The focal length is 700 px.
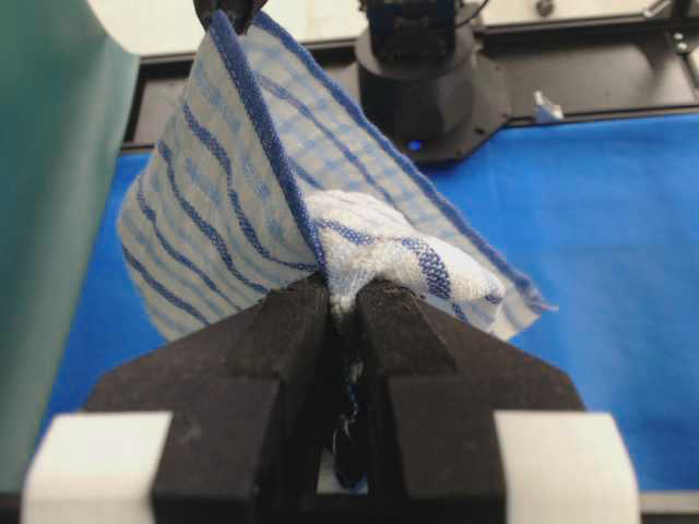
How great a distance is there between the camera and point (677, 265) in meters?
0.62

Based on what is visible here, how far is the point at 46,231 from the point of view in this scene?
634 millimetres

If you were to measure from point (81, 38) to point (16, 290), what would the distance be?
0.29 m

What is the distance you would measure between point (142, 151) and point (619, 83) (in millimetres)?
531

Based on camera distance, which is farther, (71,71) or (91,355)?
(71,71)

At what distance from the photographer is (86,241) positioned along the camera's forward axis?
698 millimetres

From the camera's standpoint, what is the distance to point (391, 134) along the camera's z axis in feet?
2.39

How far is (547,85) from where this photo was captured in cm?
76.8

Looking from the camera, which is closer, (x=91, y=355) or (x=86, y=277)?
(x=91, y=355)

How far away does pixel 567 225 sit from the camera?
0.66 meters

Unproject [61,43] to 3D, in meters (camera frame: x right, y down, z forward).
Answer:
(-0.272, -0.210, 0.682)

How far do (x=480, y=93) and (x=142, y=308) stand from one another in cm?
67.6

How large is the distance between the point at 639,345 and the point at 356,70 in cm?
70.9

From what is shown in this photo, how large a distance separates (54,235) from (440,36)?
409 millimetres

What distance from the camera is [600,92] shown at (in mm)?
752

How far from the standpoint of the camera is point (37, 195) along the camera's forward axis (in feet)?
2.05

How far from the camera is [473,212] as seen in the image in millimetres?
685

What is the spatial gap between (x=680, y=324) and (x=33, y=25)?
2.069 feet

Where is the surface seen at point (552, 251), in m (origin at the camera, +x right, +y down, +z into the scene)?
(0.200, -0.004, 0.646)

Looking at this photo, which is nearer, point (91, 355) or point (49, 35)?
point (91, 355)

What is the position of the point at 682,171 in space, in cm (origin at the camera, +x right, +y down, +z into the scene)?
(33.8, -8.3, 67.8)
